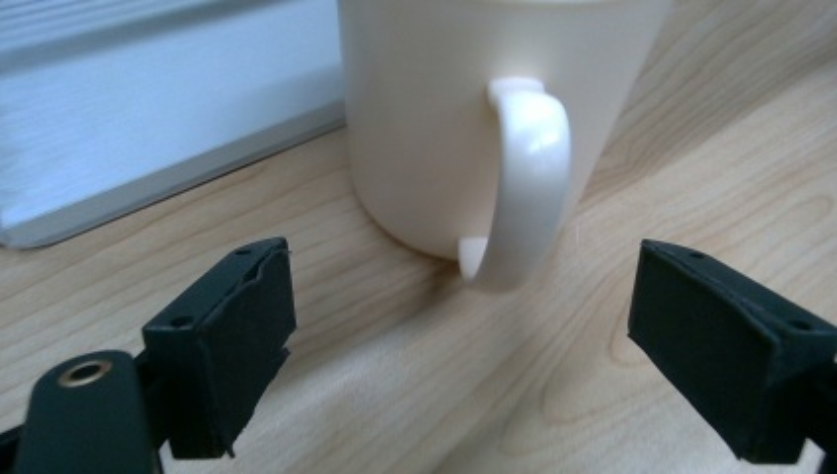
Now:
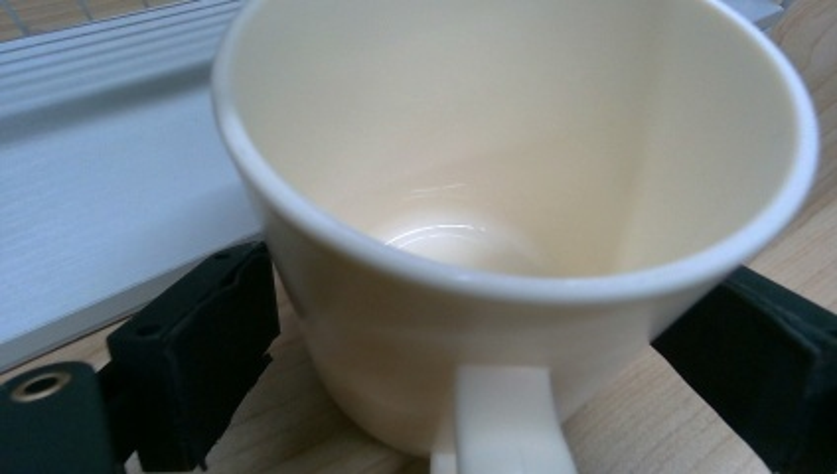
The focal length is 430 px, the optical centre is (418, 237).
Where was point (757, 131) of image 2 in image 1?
out of view
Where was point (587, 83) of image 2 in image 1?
out of view
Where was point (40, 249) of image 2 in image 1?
[132, 125]
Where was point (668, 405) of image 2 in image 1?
[633, 236]
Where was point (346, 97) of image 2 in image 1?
out of view
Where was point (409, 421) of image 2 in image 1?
[441, 212]
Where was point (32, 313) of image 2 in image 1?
[136, 166]
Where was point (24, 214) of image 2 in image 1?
[114, 101]
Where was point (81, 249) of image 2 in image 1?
[166, 125]
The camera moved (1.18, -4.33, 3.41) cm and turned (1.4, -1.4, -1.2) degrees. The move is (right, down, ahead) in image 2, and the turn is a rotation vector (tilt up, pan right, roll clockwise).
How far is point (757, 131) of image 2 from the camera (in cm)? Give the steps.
In image 1: out of view, so can't triangulate
Estimated depth ≈ 6.6 cm
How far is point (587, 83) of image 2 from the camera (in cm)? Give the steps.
In image 1: out of view, so can't triangulate
Estimated depth ≈ 9.5 cm
